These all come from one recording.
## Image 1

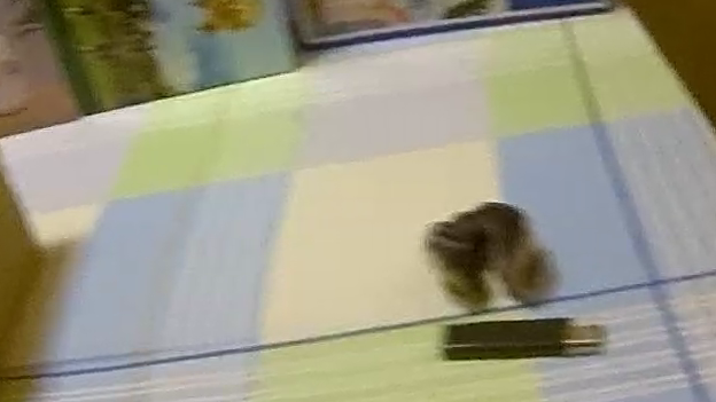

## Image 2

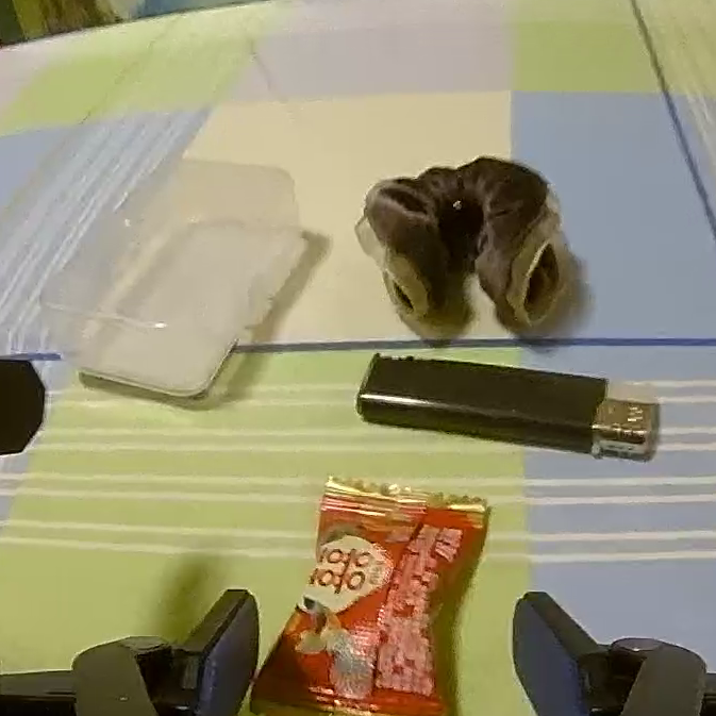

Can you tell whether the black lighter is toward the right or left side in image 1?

right

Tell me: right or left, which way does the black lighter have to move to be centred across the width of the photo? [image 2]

left

